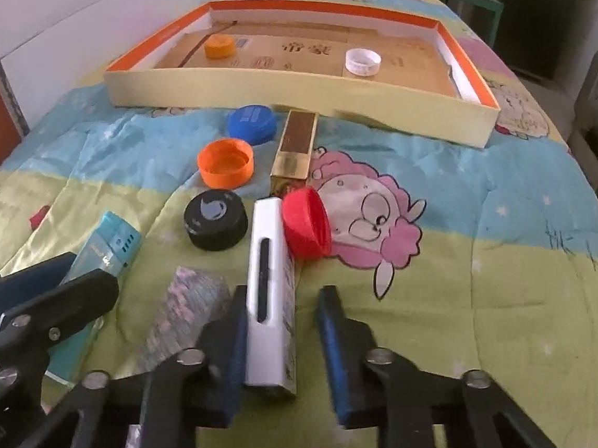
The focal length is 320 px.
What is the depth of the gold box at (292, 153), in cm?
16.0
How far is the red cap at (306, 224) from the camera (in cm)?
13.4
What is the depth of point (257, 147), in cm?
19.2
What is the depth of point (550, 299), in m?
0.121
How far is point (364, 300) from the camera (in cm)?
12.8
